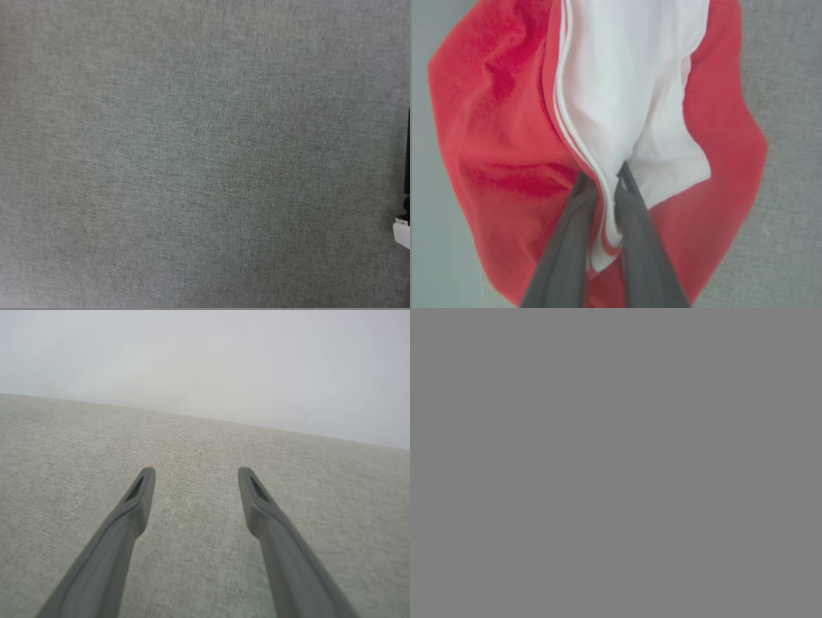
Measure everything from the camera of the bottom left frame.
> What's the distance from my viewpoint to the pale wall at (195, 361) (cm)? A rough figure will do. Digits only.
42
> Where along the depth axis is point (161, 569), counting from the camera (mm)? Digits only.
104
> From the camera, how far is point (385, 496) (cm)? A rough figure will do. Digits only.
16
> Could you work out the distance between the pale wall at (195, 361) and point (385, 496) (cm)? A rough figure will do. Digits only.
38
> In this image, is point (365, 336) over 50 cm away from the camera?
no
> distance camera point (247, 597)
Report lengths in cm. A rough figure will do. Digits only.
10
